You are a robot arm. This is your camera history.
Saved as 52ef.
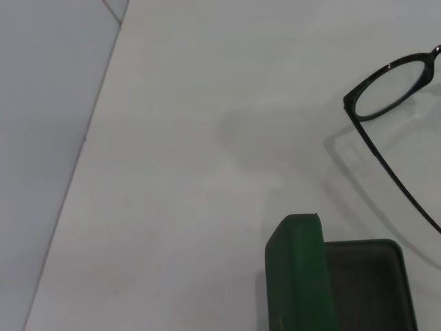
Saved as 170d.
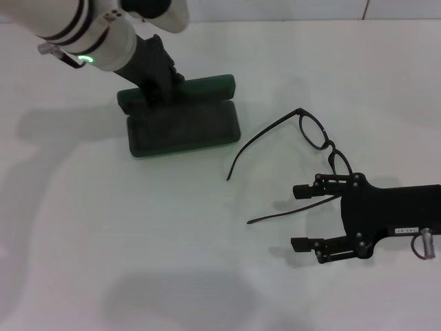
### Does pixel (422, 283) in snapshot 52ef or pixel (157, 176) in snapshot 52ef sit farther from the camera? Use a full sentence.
Comparing pixel (157, 176) in snapshot 52ef and pixel (422, 283) in snapshot 52ef, the more distant object is pixel (157, 176) in snapshot 52ef.

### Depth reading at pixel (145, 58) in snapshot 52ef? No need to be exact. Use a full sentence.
Looking through the camera, pixel (145, 58) in snapshot 52ef is about 0.42 m away.

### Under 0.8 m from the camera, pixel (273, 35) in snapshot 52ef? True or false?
true

